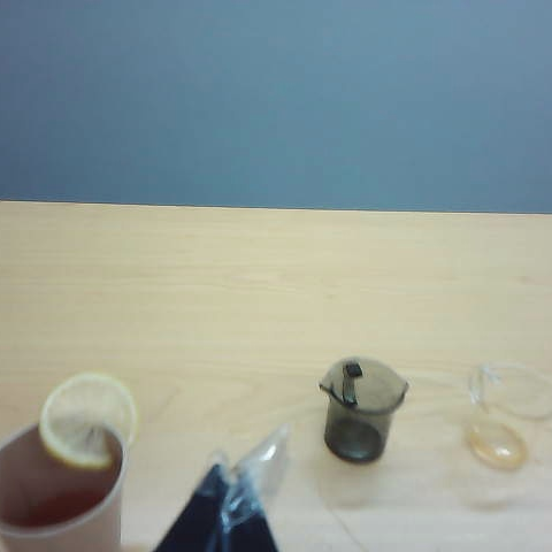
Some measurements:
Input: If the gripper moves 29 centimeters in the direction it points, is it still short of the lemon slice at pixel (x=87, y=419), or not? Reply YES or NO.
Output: NO.
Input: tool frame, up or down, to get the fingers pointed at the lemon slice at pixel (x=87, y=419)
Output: You'd move down.
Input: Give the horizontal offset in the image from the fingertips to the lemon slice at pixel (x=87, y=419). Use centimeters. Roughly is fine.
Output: About 10 centimeters left, I think.
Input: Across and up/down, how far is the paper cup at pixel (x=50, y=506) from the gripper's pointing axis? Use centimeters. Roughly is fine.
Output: Move 13 centimeters left and 20 centimeters down.
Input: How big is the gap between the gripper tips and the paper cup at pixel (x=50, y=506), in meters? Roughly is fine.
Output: Distance is 0.28 meters.
